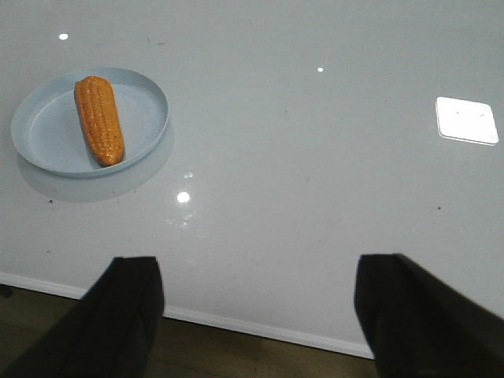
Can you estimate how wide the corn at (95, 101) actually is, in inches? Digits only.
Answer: 1.6
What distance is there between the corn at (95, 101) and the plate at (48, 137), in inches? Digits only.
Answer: 3.1
